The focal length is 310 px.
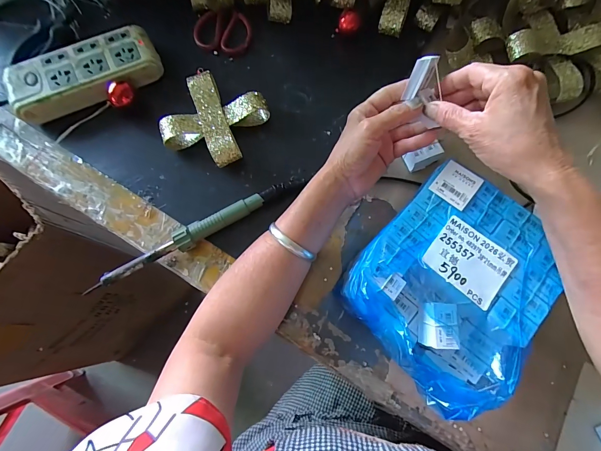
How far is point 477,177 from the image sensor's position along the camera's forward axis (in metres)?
0.310

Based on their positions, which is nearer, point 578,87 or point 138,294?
point 578,87

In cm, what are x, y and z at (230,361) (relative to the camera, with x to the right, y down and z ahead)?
(-6.5, 12.7, 28.8)

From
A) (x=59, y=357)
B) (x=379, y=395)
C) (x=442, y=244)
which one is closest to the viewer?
(x=442, y=244)

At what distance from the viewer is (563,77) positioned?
392 mm

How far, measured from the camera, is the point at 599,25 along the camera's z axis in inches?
15.97

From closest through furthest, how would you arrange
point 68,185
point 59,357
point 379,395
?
point 379,395 → point 68,185 → point 59,357

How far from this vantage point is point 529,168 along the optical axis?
231 mm

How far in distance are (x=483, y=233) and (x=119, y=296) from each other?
2.230ft

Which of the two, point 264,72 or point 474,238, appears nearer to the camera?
point 474,238

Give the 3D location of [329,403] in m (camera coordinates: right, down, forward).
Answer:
(0.041, 0.251, 0.435)

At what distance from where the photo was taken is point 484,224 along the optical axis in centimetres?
30.1

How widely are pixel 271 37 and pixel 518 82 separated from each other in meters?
0.341

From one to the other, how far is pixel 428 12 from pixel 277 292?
43.4 centimetres

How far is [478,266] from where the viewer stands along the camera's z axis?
0.285 metres

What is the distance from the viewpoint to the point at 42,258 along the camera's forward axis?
436 mm

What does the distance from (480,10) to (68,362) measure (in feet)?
3.559

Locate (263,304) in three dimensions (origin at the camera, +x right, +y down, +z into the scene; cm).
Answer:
(-3.6, 7.8, 30.2)

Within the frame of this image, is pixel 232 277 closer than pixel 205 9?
Yes

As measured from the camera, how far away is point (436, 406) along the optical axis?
252 millimetres

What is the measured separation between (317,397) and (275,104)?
16.34 inches

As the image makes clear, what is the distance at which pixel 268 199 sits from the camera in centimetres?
36.4

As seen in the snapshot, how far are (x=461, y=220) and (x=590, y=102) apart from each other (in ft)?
1.066
